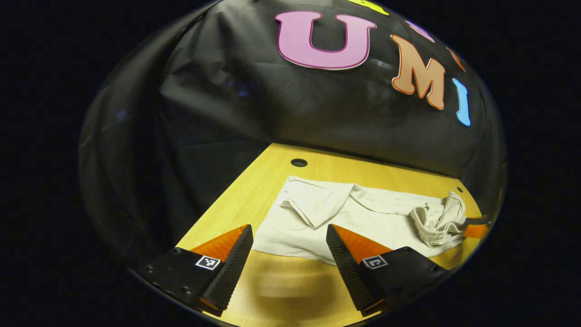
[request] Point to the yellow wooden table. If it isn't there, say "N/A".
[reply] (273, 181)
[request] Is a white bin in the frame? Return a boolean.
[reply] False
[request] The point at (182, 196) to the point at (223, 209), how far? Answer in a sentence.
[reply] It's about 481mm.
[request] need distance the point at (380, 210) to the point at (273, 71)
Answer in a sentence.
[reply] That's roughly 534mm.
